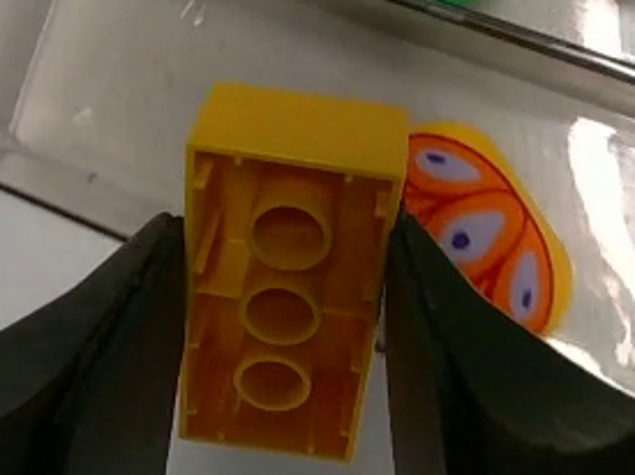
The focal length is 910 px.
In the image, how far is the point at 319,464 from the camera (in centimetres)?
27.7

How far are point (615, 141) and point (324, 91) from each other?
0.086 metres

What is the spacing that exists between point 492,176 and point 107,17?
137 mm

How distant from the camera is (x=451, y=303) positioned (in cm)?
10.6

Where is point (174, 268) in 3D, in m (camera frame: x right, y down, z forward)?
(-0.020, 0.004, 0.130)

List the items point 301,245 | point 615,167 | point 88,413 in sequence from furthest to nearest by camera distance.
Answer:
point 615,167, point 301,245, point 88,413

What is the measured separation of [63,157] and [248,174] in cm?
17.0

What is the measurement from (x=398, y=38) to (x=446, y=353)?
0.188 metres

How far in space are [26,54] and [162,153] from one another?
5.6cm

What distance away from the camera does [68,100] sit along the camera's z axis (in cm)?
28.8

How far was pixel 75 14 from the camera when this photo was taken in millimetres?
287

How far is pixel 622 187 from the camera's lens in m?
0.254

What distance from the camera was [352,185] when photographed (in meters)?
0.134

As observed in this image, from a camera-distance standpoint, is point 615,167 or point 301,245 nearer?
point 301,245

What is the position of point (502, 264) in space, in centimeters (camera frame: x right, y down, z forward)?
(4.6, 0.6, 22.8)

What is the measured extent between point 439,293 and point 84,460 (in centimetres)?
4.5

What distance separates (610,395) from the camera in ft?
0.263

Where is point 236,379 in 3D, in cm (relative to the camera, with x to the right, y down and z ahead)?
(-1.3, 2.3, 15.0)

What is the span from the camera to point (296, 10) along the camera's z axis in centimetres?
27.1

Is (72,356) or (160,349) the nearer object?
(72,356)

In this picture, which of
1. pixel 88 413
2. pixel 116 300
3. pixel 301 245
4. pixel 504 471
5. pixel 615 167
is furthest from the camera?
pixel 615 167

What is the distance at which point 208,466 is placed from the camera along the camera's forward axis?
28.4 centimetres
